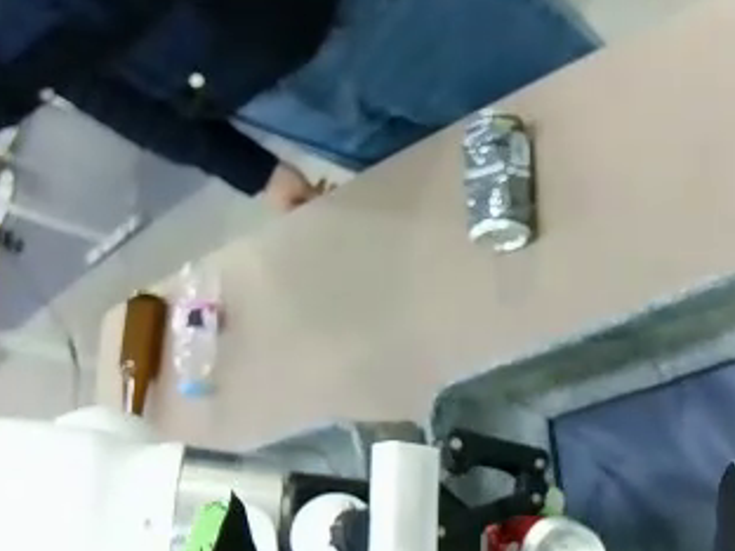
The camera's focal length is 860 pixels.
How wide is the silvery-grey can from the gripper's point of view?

5.9 centimeters

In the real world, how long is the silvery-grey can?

11.9 centimeters

